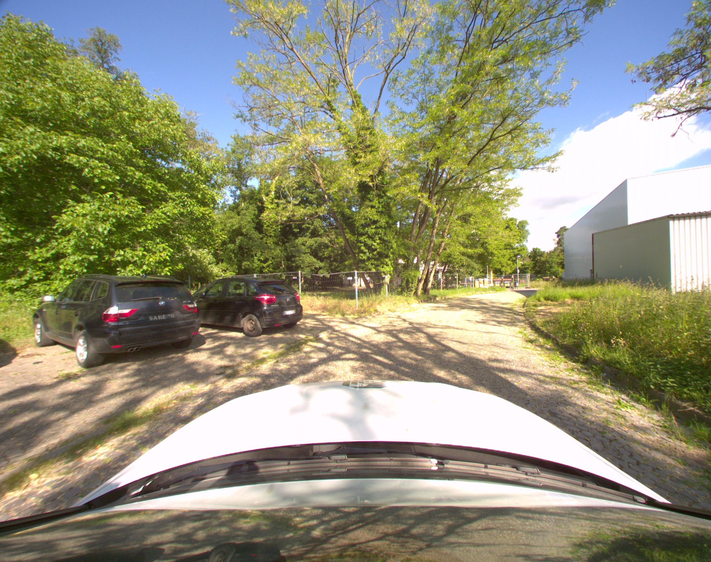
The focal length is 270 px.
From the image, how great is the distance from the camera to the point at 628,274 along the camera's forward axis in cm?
1845

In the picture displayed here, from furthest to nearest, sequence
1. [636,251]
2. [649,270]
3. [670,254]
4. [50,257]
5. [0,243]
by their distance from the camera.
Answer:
[636,251] → [649,270] → [670,254] → [50,257] → [0,243]

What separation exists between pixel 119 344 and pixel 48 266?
31.8 ft

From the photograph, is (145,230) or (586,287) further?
(586,287)

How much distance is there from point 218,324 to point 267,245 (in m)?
20.4

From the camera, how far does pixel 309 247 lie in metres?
32.6

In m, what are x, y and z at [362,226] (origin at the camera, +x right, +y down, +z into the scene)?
(0.12, -2.91, 14.94)

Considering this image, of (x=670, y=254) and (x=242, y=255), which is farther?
(x=242, y=255)

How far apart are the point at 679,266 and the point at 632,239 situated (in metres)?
5.27

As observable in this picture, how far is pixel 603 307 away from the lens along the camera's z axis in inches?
249

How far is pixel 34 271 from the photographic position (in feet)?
31.8

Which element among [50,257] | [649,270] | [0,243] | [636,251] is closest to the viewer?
[0,243]

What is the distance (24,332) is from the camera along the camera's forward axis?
21.5 feet

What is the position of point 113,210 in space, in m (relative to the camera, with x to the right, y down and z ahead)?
(-9.11, -2.50, 9.80)

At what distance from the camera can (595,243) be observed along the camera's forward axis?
2563cm

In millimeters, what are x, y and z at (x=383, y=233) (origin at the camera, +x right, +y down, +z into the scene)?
(1291, -2511, 14608)

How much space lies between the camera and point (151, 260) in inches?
436

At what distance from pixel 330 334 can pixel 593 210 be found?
6430 centimetres

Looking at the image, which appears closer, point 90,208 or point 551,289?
point 90,208

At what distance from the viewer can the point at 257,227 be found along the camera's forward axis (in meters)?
35.9

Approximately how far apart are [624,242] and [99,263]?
3089cm

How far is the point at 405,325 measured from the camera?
901cm

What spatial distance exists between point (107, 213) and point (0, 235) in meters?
2.79
